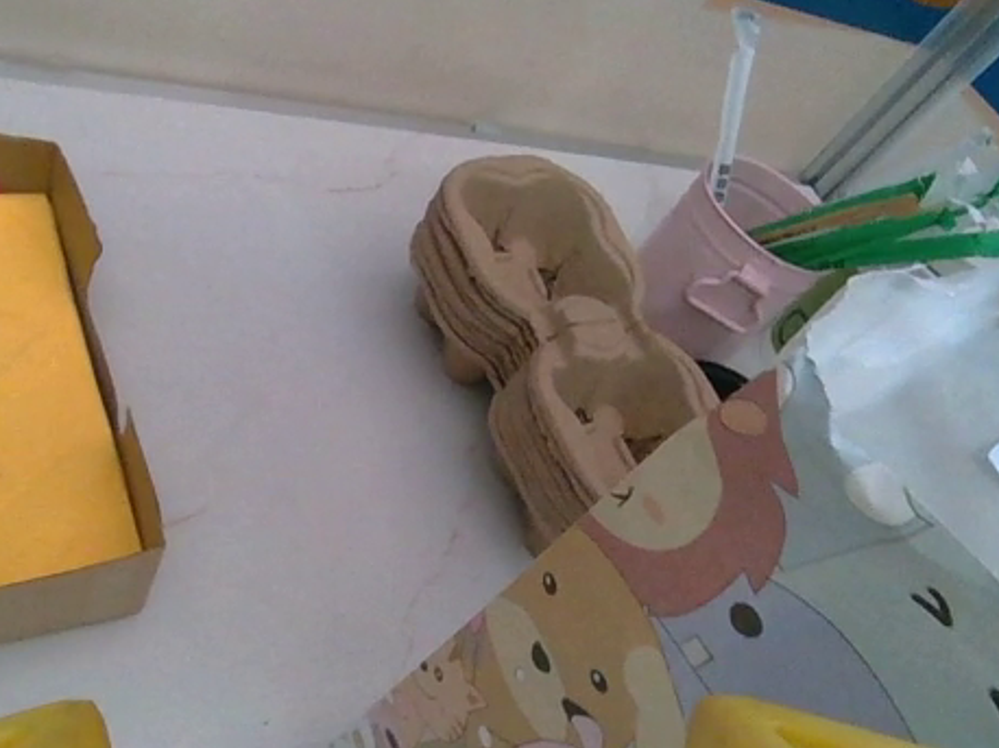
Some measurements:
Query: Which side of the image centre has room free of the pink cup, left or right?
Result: left
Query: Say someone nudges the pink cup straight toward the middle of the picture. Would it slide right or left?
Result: left
